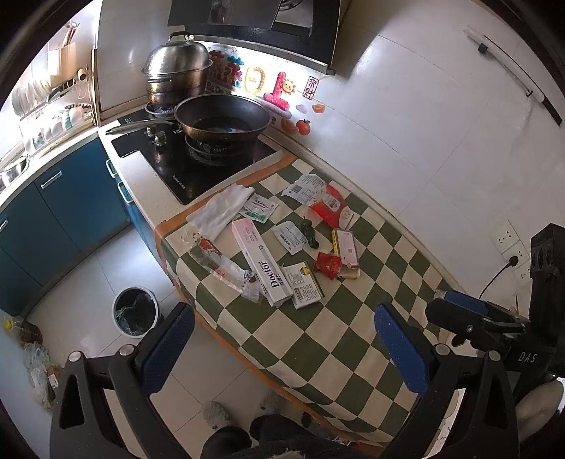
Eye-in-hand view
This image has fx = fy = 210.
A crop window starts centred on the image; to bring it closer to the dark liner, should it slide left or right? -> Left
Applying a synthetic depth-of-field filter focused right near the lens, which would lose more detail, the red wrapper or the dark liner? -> The dark liner
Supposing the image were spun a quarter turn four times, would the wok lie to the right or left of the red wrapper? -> Left
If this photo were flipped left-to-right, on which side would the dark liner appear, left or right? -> Right
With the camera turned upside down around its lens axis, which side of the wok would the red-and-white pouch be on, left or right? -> Left
